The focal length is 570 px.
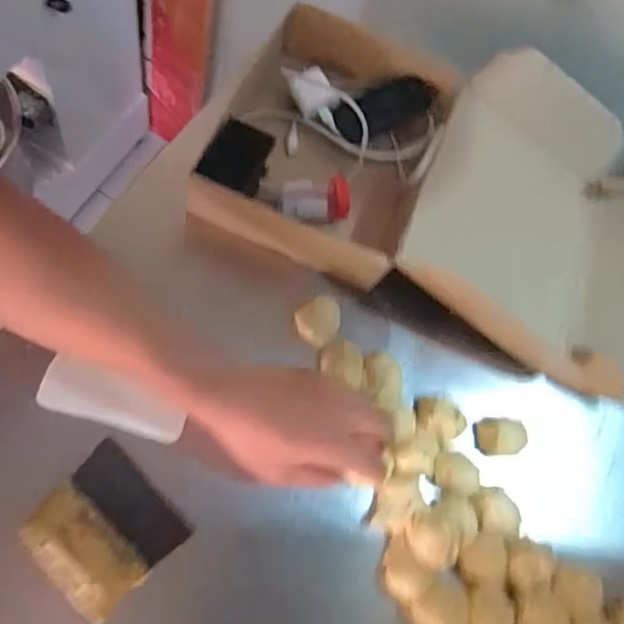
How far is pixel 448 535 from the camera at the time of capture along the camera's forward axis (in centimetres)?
50.1

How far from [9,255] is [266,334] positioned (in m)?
0.26

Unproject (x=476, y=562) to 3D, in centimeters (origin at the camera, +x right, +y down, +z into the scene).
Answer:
(13.1, 20.4, 52.5)

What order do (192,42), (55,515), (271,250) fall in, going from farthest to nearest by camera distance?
1. (192,42)
2. (271,250)
3. (55,515)

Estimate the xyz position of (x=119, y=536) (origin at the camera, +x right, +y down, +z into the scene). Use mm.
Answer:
(-157, 176, 456)

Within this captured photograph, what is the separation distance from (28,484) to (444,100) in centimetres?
59.1

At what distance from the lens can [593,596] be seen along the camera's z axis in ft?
1.75

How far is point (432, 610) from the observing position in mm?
493

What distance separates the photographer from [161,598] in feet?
1.70

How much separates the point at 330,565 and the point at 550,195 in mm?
473

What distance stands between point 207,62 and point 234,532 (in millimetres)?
1099

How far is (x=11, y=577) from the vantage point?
1.597 feet

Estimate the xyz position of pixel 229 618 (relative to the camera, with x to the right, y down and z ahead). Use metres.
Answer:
(-0.078, 0.264, 0.525)

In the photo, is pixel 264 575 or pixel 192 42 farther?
pixel 192 42

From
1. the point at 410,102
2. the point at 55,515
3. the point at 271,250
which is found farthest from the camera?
the point at 410,102

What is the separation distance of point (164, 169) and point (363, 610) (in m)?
0.54

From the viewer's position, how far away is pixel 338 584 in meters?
0.55

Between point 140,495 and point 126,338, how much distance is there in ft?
0.47

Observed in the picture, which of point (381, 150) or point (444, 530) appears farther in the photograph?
point (381, 150)

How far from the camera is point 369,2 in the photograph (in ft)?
4.28

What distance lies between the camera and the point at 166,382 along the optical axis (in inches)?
17.14

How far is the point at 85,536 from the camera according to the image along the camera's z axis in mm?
445
